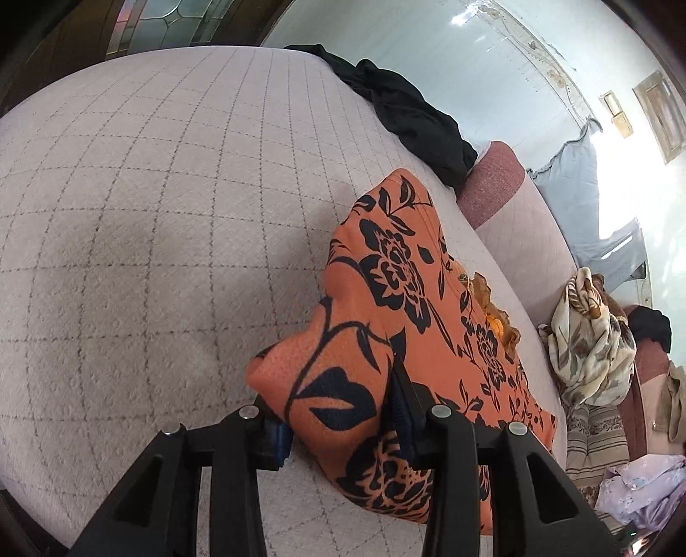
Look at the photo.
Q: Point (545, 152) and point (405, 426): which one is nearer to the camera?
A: Point (405, 426).
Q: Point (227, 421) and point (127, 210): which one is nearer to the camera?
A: Point (227, 421).
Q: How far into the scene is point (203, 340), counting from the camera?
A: 102 millimetres.
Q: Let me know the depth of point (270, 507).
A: 84 millimetres.
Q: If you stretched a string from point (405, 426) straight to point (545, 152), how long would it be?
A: 908 millimetres.
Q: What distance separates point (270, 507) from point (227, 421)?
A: 56 millimetres.
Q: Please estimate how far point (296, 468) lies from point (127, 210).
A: 154 millimetres.
